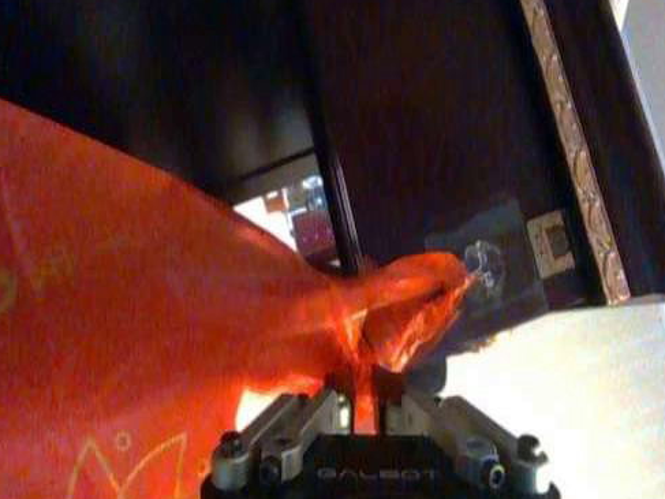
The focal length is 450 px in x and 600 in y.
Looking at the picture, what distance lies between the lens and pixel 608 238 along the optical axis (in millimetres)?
252

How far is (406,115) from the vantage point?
0.29m

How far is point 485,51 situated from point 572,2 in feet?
0.18

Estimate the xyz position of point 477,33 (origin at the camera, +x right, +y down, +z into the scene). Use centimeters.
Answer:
(9.9, -11.1, 29.8)

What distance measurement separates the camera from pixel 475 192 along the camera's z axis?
0.29 m

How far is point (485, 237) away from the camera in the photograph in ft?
0.93

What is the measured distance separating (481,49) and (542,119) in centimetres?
5.5

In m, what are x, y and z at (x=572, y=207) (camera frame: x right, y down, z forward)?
(0.145, -0.019, 0.265)

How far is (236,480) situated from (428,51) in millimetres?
264

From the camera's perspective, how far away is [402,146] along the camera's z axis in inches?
11.41

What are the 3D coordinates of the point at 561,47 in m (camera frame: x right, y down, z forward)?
(0.140, -0.093, 0.265)

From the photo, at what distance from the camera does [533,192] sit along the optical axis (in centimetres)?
27.7

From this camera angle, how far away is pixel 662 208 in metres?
0.25

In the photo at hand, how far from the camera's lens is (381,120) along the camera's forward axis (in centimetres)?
29.0

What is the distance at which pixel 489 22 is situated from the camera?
0.29 meters
